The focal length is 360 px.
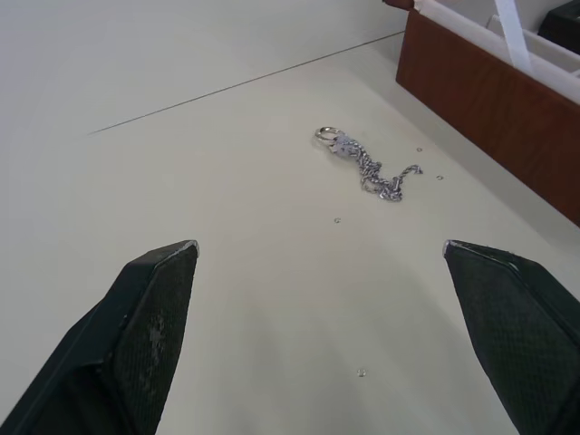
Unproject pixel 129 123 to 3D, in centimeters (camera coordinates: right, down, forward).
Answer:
(-11.7, -6.9, 26.0)

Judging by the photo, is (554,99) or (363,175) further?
(363,175)

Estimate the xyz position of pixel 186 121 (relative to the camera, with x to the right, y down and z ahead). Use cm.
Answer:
(-7.4, -6.9, 25.5)

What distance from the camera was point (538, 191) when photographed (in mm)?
194

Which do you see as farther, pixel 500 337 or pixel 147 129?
pixel 147 129

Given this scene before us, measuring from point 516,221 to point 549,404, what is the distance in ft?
0.489

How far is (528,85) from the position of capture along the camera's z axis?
0.176 metres

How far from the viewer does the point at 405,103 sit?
0.250 metres

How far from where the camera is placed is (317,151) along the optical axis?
22.7cm

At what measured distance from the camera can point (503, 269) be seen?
0.074m

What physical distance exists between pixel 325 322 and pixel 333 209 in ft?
0.212

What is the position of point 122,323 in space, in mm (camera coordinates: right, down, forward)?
(-28, 18, 60)

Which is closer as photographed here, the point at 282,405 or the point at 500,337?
the point at 500,337

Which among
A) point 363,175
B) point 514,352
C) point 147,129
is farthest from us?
point 147,129

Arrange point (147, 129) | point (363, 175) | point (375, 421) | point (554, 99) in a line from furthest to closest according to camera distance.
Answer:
1. point (147, 129)
2. point (363, 175)
3. point (554, 99)
4. point (375, 421)

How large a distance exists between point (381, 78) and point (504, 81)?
0.100m

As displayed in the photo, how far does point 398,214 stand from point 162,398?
15.4 cm

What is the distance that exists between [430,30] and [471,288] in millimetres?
191

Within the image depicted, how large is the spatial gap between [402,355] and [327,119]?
0.522ft

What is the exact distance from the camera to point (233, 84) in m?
0.278

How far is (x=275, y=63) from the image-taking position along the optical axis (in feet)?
0.955

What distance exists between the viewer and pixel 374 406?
0.140m

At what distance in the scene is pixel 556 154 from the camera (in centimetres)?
17.6
